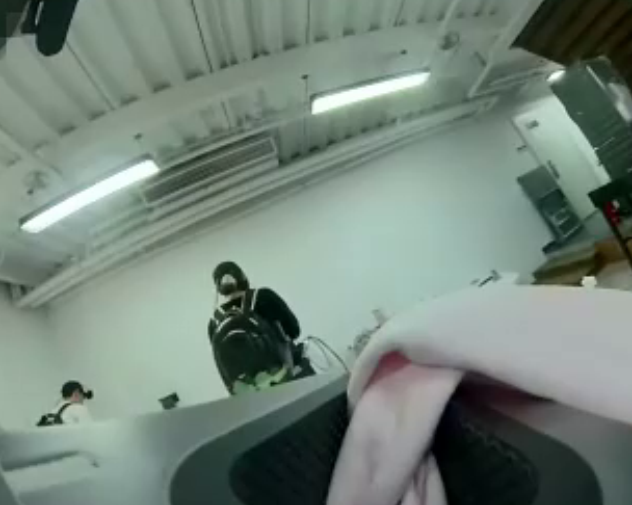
Q: Tell me if the spot at pixel x=148, y=196 is farther away than the spot at pixel x=502, y=181. (yes/no)
A: no
Q: Tell me if the spot at pixel x=433, y=294 is farther away than the spot at pixel x=186, y=167. (yes/no)
A: yes
Q: dist the spot at pixel x=502, y=181 to the spot at pixel x=148, y=196? Roughly is fine.
A: 13 feet
